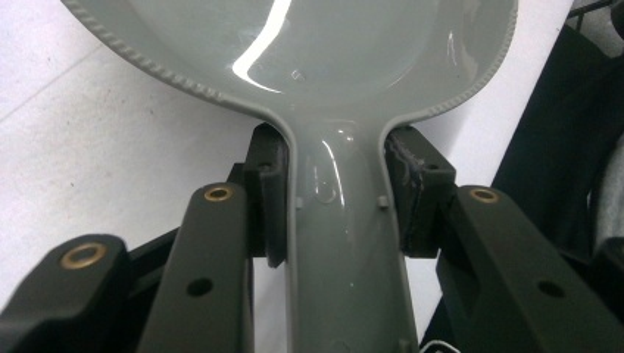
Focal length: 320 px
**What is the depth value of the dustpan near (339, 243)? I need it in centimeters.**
roughly 8.7 centimeters

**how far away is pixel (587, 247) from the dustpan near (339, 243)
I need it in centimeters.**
roughly 23.8 centimeters

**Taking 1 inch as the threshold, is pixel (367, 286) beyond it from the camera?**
yes

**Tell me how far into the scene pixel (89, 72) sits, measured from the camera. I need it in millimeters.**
roughly 146 millimeters

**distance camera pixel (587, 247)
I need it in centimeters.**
roughly 22.7 centimeters

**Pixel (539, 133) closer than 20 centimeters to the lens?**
no

